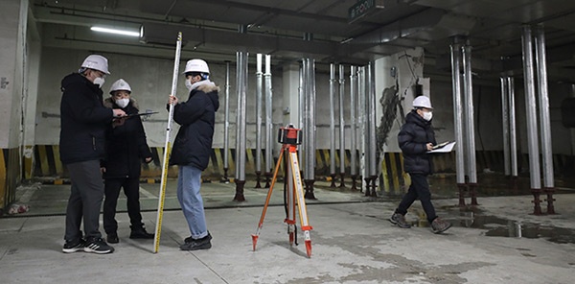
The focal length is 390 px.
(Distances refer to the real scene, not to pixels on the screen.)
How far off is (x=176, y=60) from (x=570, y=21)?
6.04 m

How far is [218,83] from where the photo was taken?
13023mm

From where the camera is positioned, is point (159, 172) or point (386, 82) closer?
point (386, 82)

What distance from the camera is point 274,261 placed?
3.07m

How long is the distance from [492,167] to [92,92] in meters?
17.1

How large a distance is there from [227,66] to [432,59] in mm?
6653

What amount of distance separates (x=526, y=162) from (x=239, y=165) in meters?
14.8

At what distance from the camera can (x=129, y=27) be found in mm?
9492

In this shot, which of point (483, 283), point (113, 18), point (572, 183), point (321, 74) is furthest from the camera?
point (321, 74)

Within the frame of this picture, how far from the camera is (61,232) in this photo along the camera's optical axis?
13.6 feet

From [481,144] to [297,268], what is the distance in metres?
16.4

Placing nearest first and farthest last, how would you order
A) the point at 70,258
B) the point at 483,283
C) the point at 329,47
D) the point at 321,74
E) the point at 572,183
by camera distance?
the point at 483,283 → the point at 70,258 → the point at 329,47 → the point at 572,183 → the point at 321,74

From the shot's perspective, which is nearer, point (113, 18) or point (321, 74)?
point (113, 18)

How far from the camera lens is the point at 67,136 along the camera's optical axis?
3.28 meters

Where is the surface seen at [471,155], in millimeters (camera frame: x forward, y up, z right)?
(6758, -243, 3214)

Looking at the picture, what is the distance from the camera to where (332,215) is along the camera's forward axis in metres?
5.50

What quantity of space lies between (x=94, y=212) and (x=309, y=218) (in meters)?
2.78

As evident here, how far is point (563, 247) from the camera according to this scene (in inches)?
144

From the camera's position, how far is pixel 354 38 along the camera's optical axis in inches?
319

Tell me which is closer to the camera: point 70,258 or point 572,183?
point 70,258

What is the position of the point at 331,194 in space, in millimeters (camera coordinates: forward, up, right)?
(8312, -1125, 939)

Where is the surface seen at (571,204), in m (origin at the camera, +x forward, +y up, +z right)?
(6.71, -1.09, 4.94)

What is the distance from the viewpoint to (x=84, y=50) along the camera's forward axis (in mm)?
11547
